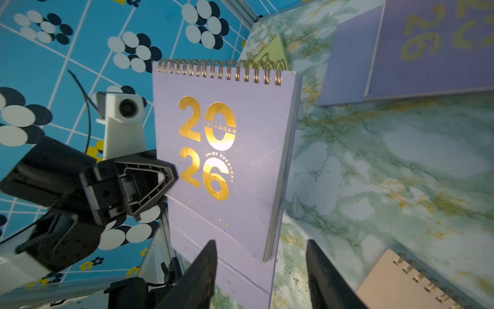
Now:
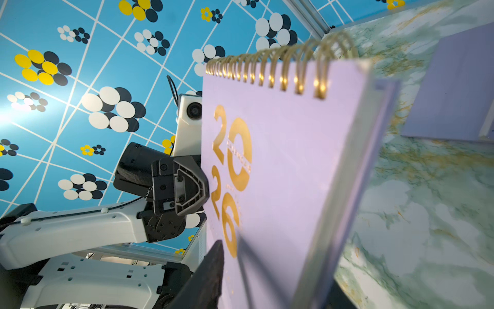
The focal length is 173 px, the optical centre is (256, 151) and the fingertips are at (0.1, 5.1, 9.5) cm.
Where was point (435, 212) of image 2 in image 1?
[344, 159]
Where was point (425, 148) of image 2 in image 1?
[335, 112]
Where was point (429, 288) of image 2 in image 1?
[345, 215]
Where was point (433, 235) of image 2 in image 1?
[344, 176]
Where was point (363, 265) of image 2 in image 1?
[302, 216]
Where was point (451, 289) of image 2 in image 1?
[356, 210]
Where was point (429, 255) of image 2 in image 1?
[343, 192]
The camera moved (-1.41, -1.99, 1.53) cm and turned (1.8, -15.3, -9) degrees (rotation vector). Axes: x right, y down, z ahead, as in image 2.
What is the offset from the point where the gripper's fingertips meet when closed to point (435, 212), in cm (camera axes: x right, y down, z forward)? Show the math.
Same point in image 1: (344, 159)
Lens distortion: small
Without the rotation = (344, 159) rotated by (-1.8, 15.3, 9) degrees = (410, 187)
Parallax in x = 410 − 435 = -25 px
Pixels from centre = 410 − 256 = 154 px
Depth = (focal length × move right − pixels from centre × move ahead) ÷ parallax = (173 × (-1.41) − 154 × 1.53) ÷ (-25) = (-243.93 − 235.62) ÷ (-25) = -479.55 ÷ (-25) = 19.2 cm
Right of the camera ≈ 19.9 cm
Down from the camera ≈ 6.3 cm
Offset = (right, down, depth) − fingertips = (19.9, 6.3, 19.2) − (0.1, 5.1, 9.5) = (19.8, 1.2, 9.7) cm
If I closed now, would that point be between the fingertips? no
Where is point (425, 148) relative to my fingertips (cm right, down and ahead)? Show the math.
Same point in image 1: (335, 112)
Lens distortion: small, but non-square pixels can throw off triangulation
Depth ≈ 22.0 cm
Right of the camera = (x − centre x) × depth ÷ focal length = (425 − 256) × 22.0 ÷ 173 = 21.5 cm
Down from the camera = (y − centre y) × depth ÷ focal length = (148 − 151) × 22.0 ÷ 173 = -0.4 cm
Offset = (right, down, depth) − fingertips = (21.5, -0.4, 22.0) − (0.1, 5.1, 9.5) = (21.4, -5.5, 12.5) cm
If I closed now, would that point be between the fingertips? no
